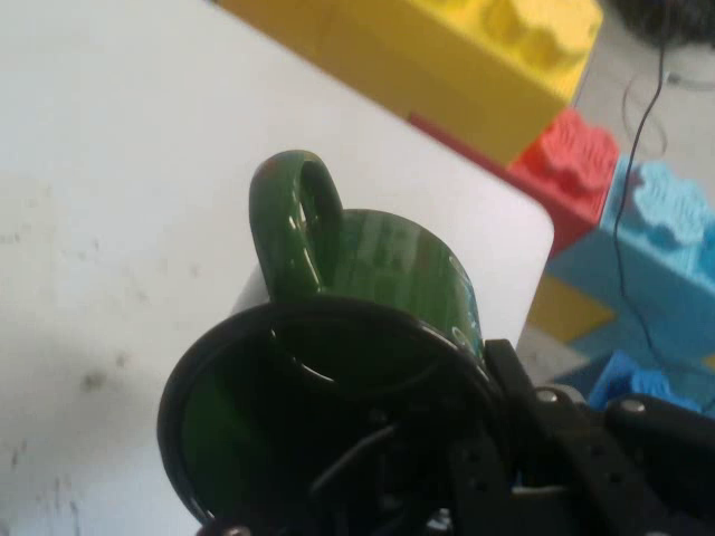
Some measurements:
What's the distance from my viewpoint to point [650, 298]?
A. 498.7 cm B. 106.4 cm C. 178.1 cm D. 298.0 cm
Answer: B.
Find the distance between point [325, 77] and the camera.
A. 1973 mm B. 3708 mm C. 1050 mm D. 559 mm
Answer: D.
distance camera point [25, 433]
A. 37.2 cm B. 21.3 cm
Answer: A.
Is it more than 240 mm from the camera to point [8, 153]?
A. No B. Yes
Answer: B.
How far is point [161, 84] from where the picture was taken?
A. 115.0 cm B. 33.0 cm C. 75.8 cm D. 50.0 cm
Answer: D.
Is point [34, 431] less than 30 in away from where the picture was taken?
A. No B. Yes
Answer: B.
